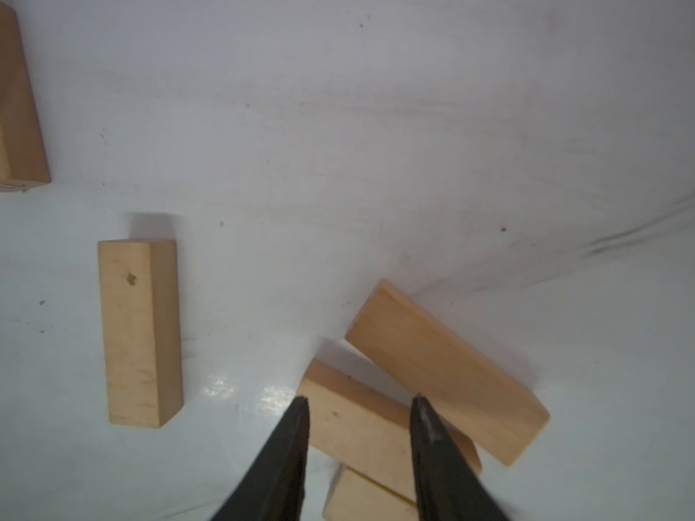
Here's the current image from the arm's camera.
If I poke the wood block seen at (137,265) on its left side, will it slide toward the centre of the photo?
yes
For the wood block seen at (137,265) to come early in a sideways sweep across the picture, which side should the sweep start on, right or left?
left
